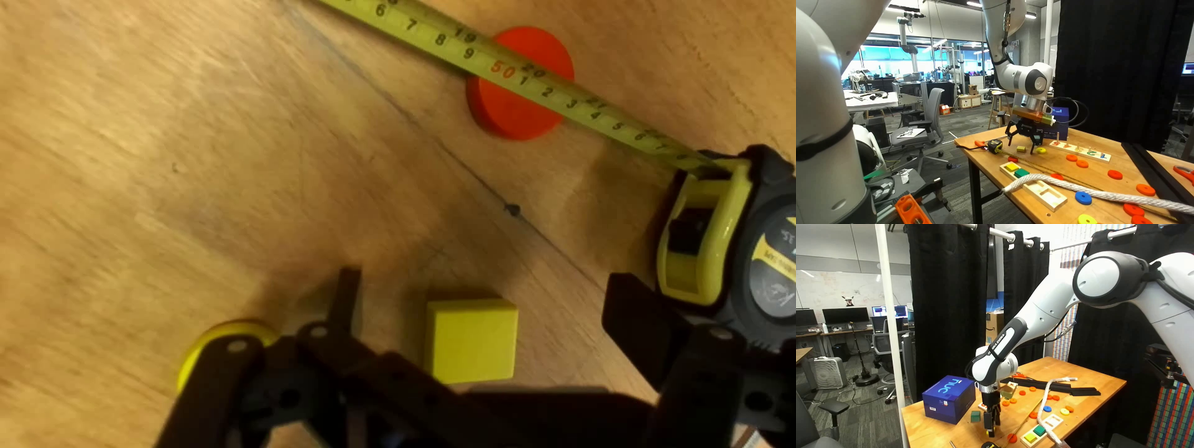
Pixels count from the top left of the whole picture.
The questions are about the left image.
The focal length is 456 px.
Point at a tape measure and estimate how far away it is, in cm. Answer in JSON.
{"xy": [770, 261], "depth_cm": 15.7}
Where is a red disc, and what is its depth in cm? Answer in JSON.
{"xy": [519, 112], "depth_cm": 15.3}
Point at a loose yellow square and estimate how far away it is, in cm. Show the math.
Position in the image: (474, 341)
Edge pixels: (471, 381), (472, 287)
Apparent size = sqrt((472 - 471)^2 + (381 - 287)^2) = 94 px
Physical size: about 3.4 cm
Depth = focal length * physical size / apparent size = 456 * 3.4 / 94 = 16.5 cm
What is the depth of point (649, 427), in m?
0.07
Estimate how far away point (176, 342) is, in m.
0.15
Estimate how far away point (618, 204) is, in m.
0.18
